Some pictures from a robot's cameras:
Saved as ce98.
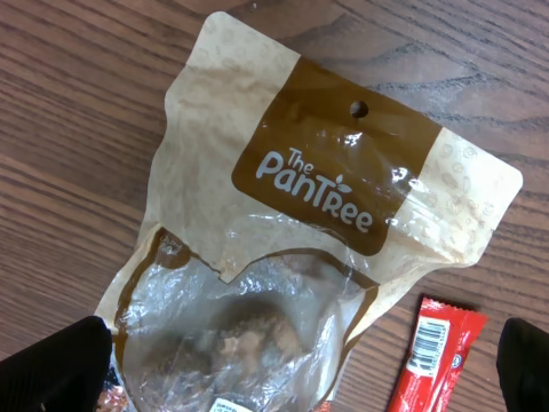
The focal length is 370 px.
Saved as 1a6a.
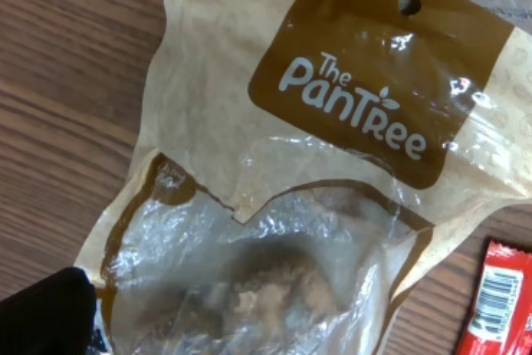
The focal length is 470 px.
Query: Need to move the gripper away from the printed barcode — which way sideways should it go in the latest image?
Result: Left
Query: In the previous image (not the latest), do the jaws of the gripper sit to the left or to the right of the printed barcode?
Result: Left
